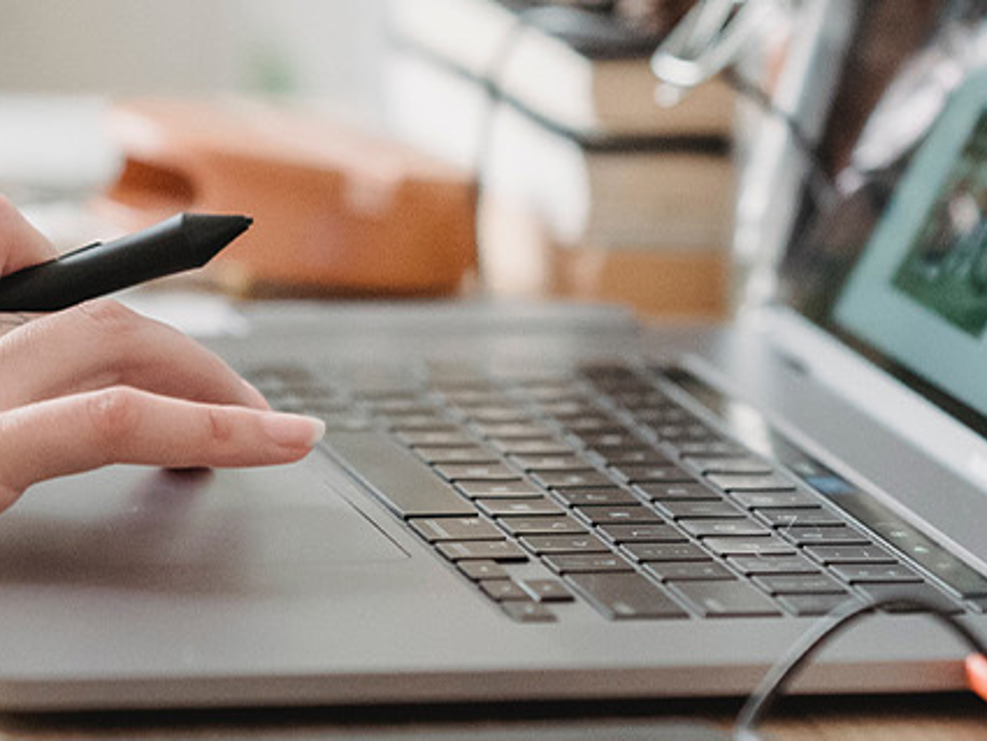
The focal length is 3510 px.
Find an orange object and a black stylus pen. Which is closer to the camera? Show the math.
Orange object: at (296, 196), depth ≈ 120.1 cm
Black stylus pen: at (117, 263), depth ≈ 92.2 cm
Compare the depths: 92.2 < 120.1
Answer: black stylus pen
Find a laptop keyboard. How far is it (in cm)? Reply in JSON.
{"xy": [611, 495], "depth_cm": 91.0}
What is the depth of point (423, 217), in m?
1.211
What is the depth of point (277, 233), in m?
1.203
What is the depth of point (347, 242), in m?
1.206
